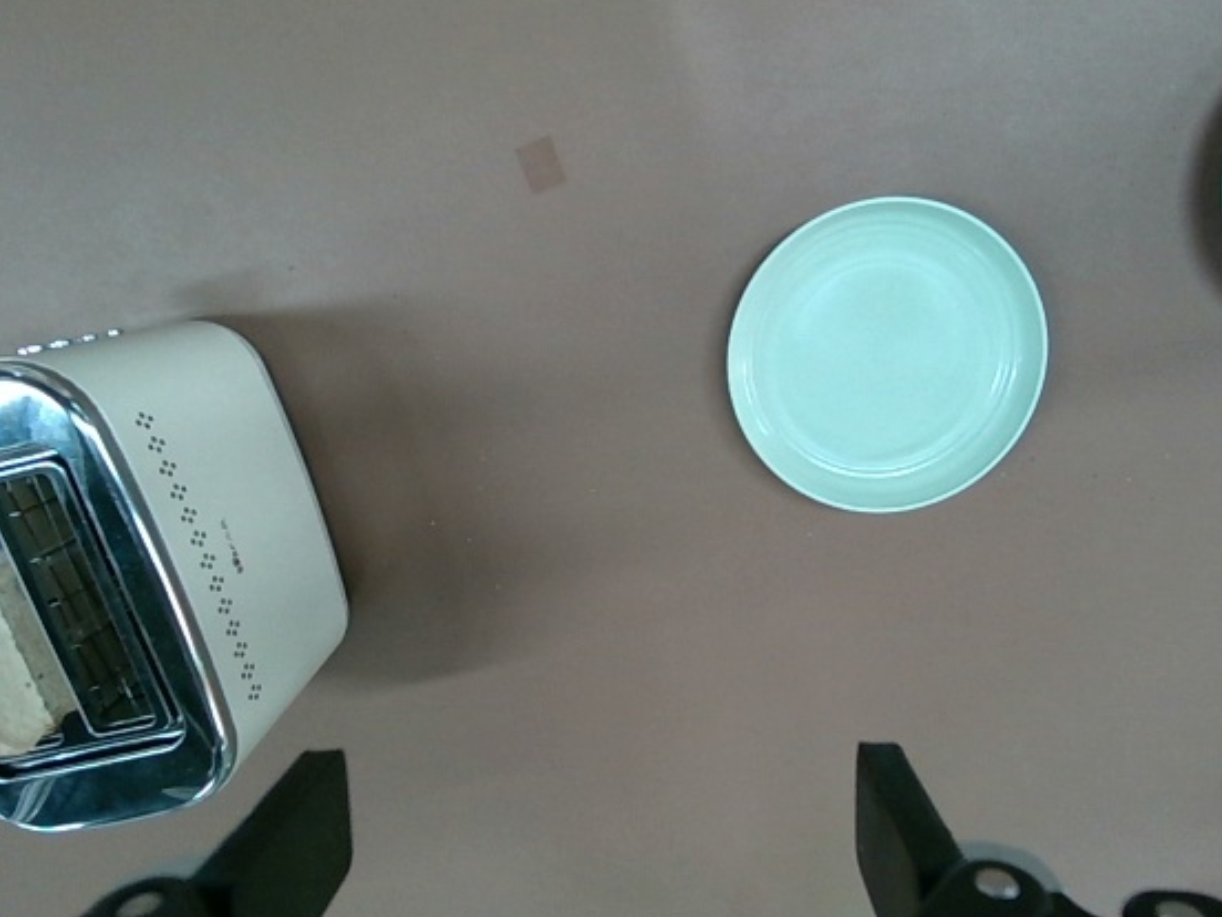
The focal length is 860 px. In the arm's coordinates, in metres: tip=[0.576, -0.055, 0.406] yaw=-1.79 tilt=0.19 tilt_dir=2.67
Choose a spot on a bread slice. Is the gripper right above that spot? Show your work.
Bread slice: pixel (7, 687)
Spot straight below the gripper: (675, 366)
Gap right in the image ≈ -0.321 m
Gap up in the image ≈ -0.115 m
Image right, in the arm's axes = (cos(yaw), sin(yaw)) = (cos(-1.79), sin(-1.79)) = (-0.217, -0.976)
Image up, in the arm's axes = (-sin(yaw), cos(yaw)) = (0.976, -0.217)
Move = gap right · image right + gap up · image up = -0.321 · (-0.217, -0.976) + (-0.115) · (0.976, -0.217) = (-0.043, 0.338) m
New position = tip + move = (0.576, -0.055) + (-0.043, 0.338) = (0.533, 0.283) m
Length of the move = √((-0.043)² + 0.338²) = 0.341 m
Lined up (within 0.02 m)? 0.341 ≥ 0.02, so no
